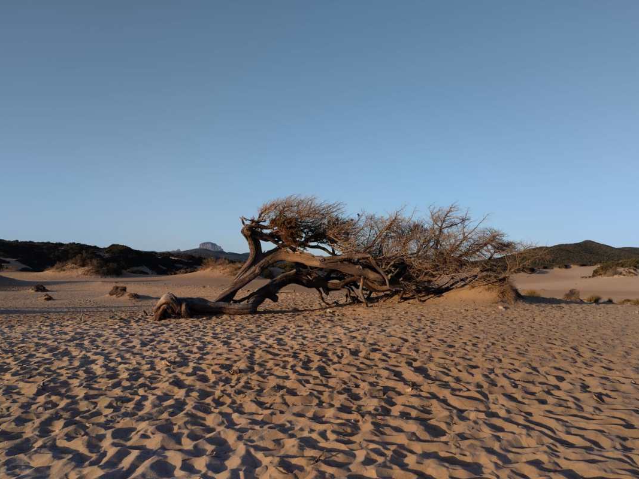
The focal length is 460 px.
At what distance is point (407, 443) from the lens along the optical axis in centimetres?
429

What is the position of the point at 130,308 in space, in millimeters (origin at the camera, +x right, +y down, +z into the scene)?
(-6728, 2446, 16332)

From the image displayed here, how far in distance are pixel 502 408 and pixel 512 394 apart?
567 millimetres

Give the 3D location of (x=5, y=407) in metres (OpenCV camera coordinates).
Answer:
(-3.60, 1.92, 5.26)

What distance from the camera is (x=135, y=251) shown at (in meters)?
43.5

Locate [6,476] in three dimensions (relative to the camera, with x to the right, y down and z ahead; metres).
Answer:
(-2.53, 1.92, 3.72)

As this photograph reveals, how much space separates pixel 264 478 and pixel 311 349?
4.05m

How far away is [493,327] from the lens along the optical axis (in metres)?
10.3

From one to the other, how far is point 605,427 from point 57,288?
24.6 metres

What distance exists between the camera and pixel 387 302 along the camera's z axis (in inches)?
587

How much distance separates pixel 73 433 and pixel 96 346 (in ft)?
13.3

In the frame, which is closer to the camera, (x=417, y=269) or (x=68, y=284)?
(x=417, y=269)

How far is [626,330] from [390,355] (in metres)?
6.85

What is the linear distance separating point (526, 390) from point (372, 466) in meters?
2.98

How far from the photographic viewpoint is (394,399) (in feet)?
18.0

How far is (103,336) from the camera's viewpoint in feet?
30.9

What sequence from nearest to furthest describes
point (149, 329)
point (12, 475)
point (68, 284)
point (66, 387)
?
1. point (12, 475)
2. point (66, 387)
3. point (149, 329)
4. point (68, 284)

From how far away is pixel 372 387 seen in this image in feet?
19.3

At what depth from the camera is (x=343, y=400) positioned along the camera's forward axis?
5.42m

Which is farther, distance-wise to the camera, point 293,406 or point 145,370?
point 145,370

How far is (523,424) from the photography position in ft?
15.6

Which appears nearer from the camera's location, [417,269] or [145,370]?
[145,370]

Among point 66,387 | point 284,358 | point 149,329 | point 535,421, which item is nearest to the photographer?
point 535,421
